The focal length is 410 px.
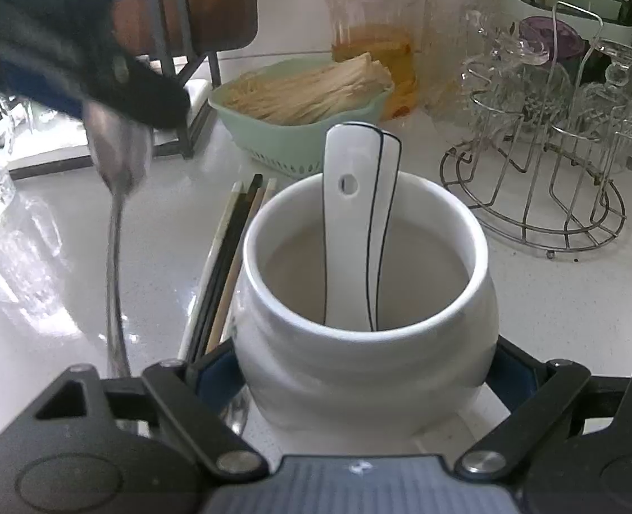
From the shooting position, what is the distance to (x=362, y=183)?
115 mm

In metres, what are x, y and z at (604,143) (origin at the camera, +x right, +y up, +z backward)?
(0.246, 0.097, -0.284)

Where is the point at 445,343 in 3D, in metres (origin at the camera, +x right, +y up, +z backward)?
(0.028, -0.019, -0.087)

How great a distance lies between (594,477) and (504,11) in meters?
0.42

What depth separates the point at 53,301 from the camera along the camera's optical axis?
0.28 metres

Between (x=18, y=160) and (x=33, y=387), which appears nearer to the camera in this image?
(x=33, y=387)

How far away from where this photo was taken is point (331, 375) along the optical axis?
89 mm

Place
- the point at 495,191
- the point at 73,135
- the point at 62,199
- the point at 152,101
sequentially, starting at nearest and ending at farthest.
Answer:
the point at 152,101 → the point at 495,191 → the point at 62,199 → the point at 73,135

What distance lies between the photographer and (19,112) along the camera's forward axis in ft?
1.36

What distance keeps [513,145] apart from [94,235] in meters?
0.39

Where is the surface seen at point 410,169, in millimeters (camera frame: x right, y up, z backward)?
(83, 78, -356)

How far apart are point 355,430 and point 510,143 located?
1.206 feet

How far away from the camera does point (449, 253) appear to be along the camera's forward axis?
0.391 ft

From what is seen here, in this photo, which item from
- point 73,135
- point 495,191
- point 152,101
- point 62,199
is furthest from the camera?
point 73,135

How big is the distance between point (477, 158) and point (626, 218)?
15.1cm

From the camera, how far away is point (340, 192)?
0.12m

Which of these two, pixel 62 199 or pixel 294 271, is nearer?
pixel 294 271

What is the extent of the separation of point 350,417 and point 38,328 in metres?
0.27

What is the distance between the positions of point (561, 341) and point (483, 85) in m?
0.20

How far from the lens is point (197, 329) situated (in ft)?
0.81

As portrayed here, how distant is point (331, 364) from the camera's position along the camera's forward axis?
8.7 cm

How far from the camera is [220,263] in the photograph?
0.29m

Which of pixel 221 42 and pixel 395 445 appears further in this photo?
pixel 221 42
